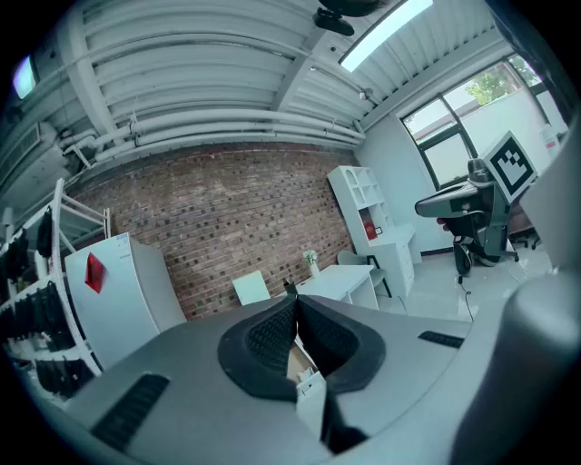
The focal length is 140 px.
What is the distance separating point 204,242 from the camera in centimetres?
108.2

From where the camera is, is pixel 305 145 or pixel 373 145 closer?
pixel 305 145

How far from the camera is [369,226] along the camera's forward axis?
6.345 feet

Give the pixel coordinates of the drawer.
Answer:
[297, 363]

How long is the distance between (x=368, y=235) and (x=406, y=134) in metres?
2.05

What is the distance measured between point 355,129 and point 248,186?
261.2 centimetres

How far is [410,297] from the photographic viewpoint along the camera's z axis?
4.338 feet

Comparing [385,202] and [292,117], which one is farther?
[385,202]

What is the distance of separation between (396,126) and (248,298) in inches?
138.00

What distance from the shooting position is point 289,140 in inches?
69.32

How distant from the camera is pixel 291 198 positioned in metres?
1.62

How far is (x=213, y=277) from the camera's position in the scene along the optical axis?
1060mm

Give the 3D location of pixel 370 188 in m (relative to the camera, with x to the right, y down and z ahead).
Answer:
(1.313, -0.695, 2.069)

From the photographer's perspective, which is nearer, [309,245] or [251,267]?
[251,267]

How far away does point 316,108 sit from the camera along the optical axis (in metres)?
1.71

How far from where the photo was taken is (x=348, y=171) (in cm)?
180.5

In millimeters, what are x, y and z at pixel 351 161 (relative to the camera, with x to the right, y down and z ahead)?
(1231, -1429, 2550)

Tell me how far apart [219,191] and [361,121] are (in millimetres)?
3036
